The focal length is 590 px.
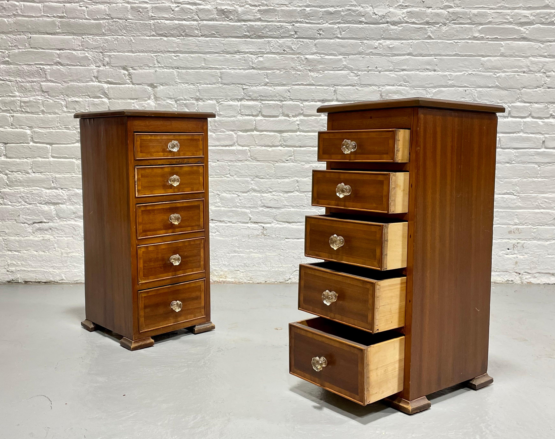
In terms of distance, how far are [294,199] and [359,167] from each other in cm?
168

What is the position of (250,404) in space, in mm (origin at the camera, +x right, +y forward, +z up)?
(-89, 1909, -598)

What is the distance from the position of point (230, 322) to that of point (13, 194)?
163 centimetres

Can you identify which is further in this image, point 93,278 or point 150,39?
point 150,39

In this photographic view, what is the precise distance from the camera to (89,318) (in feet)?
8.97

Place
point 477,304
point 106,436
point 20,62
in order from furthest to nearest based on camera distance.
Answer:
point 20,62 → point 477,304 → point 106,436

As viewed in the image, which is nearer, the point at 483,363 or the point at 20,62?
the point at 483,363

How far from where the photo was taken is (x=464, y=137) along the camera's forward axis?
1896mm

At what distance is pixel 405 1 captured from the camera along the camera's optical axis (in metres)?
3.46

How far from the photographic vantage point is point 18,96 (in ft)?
11.4

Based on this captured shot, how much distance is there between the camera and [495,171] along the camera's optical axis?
278 centimetres

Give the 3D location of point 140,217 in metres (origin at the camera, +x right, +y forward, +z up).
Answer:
(-0.57, 2.44, 0.01)

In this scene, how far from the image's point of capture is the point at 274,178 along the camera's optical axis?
3.55 meters

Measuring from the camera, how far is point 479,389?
204 cm

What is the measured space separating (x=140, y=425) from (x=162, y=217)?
98 cm

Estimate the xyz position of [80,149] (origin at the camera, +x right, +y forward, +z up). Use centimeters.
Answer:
(-96, 286, 34)

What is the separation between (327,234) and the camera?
1.90 meters

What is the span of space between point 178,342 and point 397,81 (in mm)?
2018

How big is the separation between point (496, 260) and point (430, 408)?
6.40 ft

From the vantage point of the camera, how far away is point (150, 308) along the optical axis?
250 cm

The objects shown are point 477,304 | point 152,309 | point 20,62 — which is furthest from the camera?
point 20,62

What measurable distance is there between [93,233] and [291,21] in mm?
1733

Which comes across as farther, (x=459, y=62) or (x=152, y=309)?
(x=459, y=62)
